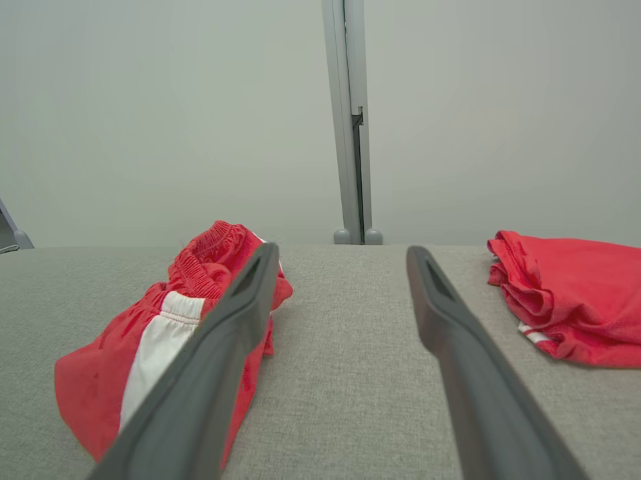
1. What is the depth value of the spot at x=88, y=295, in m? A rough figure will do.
Maybe 0.38 m.
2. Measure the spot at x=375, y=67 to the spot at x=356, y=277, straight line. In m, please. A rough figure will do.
approx 0.40 m
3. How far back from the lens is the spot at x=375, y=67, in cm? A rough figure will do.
55 cm or so.
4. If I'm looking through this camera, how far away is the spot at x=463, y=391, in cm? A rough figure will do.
6 cm.
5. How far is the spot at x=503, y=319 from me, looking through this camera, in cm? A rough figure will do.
The camera is 27 cm from the spot at x=503, y=319.
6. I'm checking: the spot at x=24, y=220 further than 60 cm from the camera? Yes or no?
yes
